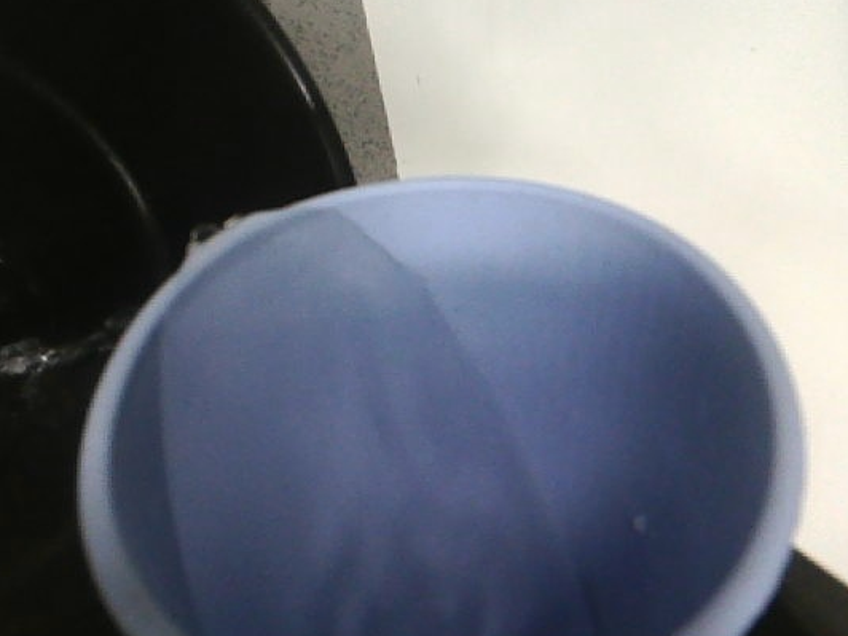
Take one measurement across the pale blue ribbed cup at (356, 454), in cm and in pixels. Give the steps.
Physical size ≈ 7.8 cm
Endpoints: (83, 454), (802, 454)
Apparent size = 802 - 83 = 719 px
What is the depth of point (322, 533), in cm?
13.1
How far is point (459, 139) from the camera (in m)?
0.395
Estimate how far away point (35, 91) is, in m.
0.225
